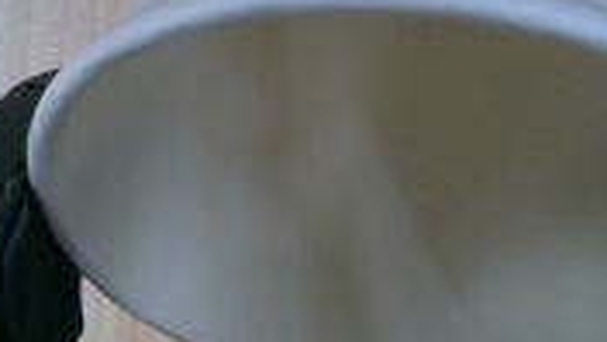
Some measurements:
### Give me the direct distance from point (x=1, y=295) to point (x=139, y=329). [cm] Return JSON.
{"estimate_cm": 15}

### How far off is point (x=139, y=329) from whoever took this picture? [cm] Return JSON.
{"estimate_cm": 21}

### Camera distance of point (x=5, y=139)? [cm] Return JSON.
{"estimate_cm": 8}

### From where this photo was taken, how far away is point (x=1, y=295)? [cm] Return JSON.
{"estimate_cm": 7}

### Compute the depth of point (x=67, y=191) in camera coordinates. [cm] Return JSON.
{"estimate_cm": 8}

